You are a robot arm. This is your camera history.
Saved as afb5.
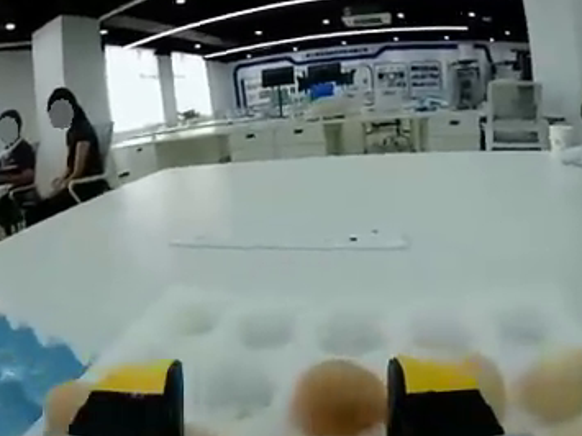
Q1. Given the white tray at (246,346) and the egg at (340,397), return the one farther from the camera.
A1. the white tray

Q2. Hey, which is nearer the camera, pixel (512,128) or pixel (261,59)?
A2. pixel (512,128)

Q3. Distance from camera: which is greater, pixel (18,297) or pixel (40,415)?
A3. pixel (18,297)

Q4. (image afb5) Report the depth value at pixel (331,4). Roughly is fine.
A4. about 5075 mm

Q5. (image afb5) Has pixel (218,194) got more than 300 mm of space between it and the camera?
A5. yes

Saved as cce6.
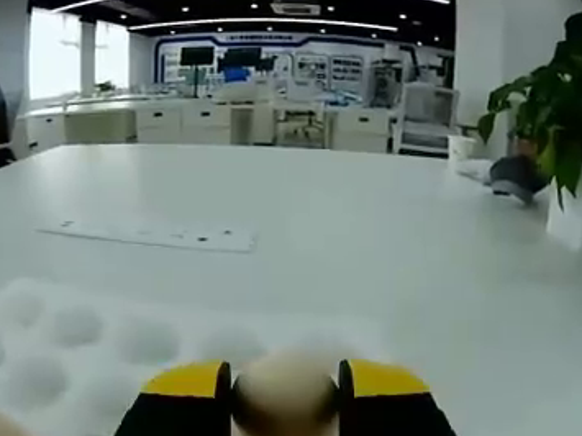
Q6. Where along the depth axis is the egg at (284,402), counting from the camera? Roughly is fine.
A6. about 95 mm

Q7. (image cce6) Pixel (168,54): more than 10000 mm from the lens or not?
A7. no

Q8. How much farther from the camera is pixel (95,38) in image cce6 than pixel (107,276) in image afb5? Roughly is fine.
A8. 4561 mm

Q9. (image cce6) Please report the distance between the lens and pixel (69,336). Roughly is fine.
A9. about 180 mm

